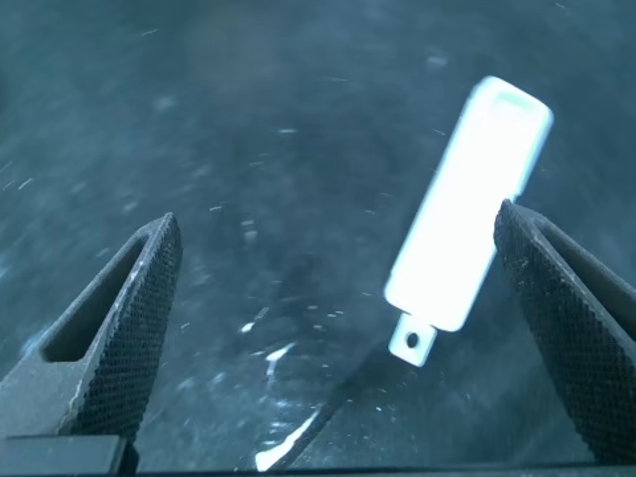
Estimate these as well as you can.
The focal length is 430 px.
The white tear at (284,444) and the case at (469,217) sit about 5 inches from each other.
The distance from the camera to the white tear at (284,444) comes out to 7 inches.
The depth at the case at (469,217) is 8 inches.
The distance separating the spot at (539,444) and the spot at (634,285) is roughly 4 inches.
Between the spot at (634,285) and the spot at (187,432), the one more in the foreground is the spot at (187,432).
